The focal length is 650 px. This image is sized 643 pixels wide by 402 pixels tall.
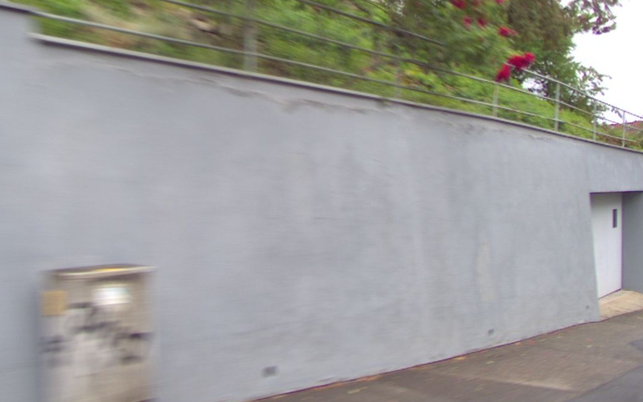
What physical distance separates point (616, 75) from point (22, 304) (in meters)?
17.2

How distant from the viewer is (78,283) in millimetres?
3639

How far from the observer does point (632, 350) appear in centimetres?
860

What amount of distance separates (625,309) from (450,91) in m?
6.49

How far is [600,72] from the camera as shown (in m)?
18.0

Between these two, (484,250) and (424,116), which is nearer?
(424,116)

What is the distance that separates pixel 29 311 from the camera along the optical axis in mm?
3765

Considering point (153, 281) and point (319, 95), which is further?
point (319, 95)

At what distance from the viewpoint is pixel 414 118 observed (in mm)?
7523

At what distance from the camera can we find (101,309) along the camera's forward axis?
12.1ft

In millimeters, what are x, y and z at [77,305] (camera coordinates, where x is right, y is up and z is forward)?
(-1448, -595, 3640)

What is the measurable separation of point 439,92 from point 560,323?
12.8 ft

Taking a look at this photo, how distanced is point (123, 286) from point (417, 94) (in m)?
5.57

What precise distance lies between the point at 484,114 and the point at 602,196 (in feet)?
23.3

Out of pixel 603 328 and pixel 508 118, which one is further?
pixel 603 328

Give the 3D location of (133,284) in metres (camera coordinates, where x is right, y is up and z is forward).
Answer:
(-1.19, -0.51, 3.94)

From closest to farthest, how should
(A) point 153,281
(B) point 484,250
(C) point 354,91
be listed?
1. (A) point 153,281
2. (C) point 354,91
3. (B) point 484,250

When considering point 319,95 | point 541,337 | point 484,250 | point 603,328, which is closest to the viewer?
point 319,95

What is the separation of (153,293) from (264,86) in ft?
6.86

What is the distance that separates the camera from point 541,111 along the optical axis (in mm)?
11660

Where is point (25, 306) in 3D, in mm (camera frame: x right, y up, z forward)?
(-1842, -629, 3763)

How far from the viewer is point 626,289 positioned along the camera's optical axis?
16.0 m

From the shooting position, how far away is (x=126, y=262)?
14.1 feet
